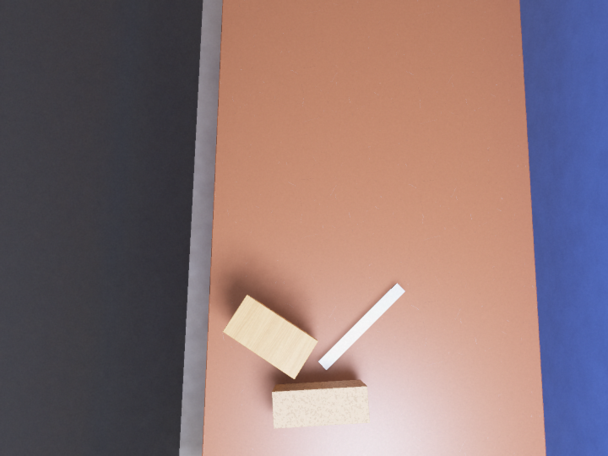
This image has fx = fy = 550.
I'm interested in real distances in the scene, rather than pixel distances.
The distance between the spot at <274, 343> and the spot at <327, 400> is 146 mm.
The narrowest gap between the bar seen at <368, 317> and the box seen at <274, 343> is 27 mm.
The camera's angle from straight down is 10 deg.
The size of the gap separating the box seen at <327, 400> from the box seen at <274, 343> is 24 mm.
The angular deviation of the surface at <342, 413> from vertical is 90 deg.
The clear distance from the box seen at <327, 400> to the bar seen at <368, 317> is 23 mm.
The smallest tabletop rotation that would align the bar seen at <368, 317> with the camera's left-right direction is 44 deg.
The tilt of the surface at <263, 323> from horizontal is 0 deg.
